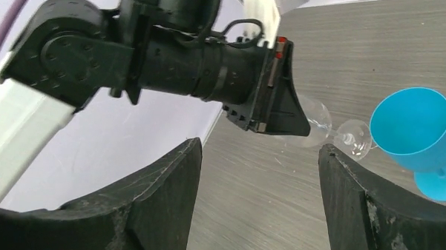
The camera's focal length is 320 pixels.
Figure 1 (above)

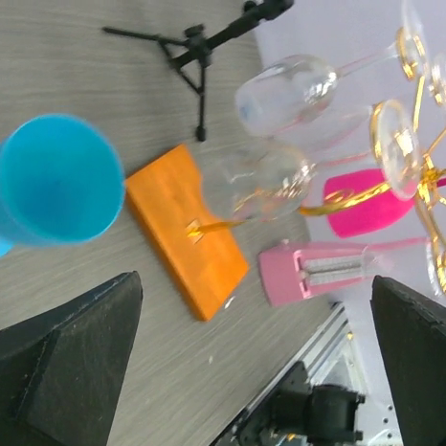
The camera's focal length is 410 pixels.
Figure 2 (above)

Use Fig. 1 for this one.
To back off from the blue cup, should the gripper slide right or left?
Left

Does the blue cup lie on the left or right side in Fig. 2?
Left

